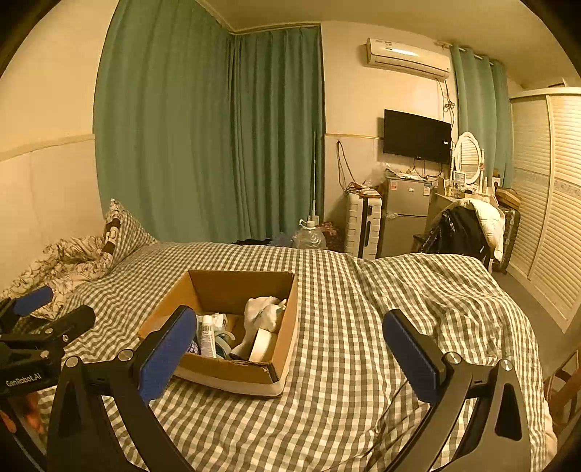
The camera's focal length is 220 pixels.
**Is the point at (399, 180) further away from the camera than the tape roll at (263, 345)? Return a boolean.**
True

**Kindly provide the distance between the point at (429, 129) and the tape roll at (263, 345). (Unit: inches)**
91.2 in

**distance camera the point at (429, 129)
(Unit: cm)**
165.6 cm

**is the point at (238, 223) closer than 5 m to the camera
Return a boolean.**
True

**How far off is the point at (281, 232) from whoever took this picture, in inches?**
95.8 in

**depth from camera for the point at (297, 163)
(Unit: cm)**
217.0 cm

